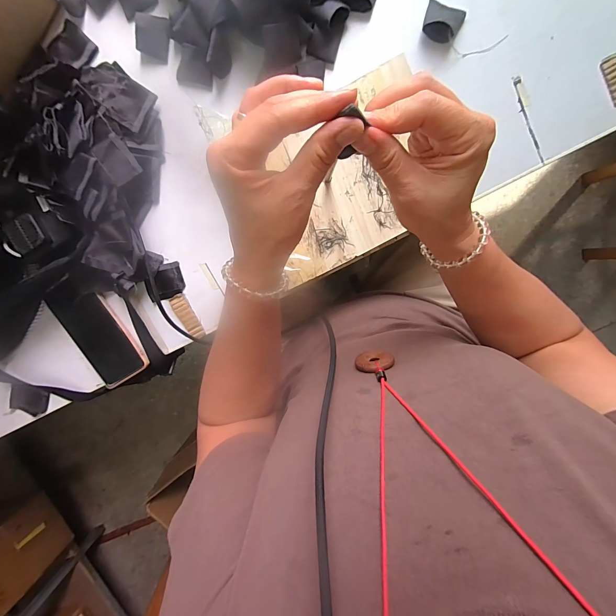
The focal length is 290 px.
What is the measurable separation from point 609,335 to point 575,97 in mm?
1135

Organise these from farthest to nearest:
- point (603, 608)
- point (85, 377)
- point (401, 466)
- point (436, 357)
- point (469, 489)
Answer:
point (85, 377) → point (436, 357) → point (401, 466) → point (469, 489) → point (603, 608)

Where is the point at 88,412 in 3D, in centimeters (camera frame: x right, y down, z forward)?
(-95.8, 45.6, 129.0)

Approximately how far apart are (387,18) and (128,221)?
39.9 centimetres

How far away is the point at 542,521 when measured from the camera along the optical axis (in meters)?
0.16

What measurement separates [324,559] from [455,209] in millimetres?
222

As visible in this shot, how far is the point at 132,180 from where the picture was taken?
1.199 ft

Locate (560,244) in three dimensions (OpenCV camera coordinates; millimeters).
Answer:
(919, -229, 1048)

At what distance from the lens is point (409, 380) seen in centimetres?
24.8

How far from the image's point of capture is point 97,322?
1.375 feet

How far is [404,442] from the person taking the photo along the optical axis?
21.3 cm

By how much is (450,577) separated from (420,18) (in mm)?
518

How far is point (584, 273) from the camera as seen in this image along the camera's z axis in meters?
1.06

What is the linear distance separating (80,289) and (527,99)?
623 millimetres

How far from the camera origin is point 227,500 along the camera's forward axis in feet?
0.77

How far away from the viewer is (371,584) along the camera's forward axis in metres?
0.16

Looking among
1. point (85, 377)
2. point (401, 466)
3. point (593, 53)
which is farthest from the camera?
point (85, 377)

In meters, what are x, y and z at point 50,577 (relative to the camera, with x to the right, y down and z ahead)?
(-1.041, 1.090, 1.198)

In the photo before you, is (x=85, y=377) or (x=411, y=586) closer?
(x=411, y=586)

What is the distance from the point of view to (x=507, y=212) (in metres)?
1.05

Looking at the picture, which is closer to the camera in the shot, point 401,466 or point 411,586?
point 411,586

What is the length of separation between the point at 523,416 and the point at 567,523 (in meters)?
0.06

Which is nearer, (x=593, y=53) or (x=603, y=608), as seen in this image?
(x=603, y=608)
